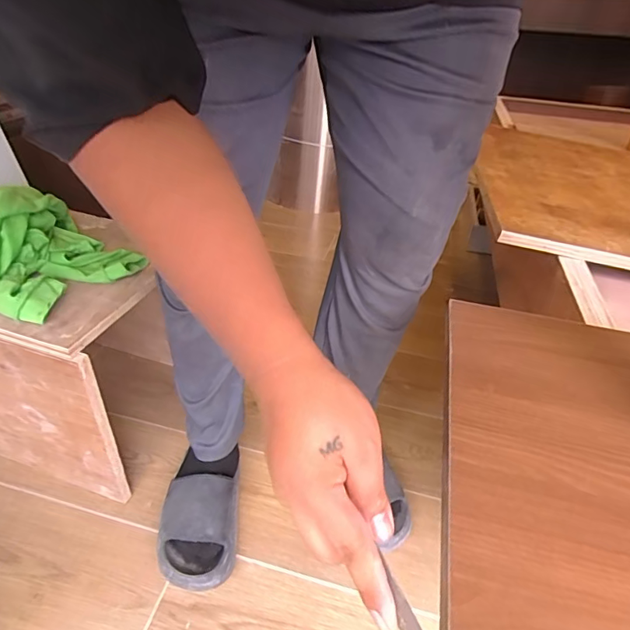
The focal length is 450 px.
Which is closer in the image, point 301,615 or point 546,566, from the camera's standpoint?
point 546,566

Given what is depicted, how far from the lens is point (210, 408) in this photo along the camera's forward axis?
664 mm

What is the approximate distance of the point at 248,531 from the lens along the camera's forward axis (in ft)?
2.179

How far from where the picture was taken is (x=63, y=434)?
64.7 cm

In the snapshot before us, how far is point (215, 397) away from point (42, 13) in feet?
1.697

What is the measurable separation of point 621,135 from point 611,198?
816 millimetres

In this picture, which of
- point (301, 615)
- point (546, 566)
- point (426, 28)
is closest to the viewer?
point (546, 566)

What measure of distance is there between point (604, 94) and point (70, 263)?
244.9cm

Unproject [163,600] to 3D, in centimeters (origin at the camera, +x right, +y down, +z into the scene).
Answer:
(-21.6, 40.5, 58.9)

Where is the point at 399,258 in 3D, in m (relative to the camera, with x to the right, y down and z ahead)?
(0.093, -0.060, 0.529)

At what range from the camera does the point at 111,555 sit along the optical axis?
62.8 cm

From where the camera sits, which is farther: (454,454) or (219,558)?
(219,558)

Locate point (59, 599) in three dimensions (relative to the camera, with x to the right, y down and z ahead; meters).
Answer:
(-0.358, 0.398, 0.573)

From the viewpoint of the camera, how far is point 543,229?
69.7 cm

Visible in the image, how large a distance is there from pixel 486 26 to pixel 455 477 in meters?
0.393

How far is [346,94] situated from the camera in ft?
1.605

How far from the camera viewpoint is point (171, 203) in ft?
0.958

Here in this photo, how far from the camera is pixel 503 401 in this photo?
389 millimetres

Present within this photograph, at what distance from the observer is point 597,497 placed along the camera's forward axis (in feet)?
1.031

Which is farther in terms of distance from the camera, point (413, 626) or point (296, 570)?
point (296, 570)

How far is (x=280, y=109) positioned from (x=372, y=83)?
10.7 cm

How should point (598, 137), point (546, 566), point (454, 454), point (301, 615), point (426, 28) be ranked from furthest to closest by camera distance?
point (598, 137)
point (301, 615)
point (426, 28)
point (454, 454)
point (546, 566)

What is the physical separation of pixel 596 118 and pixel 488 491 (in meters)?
1.632
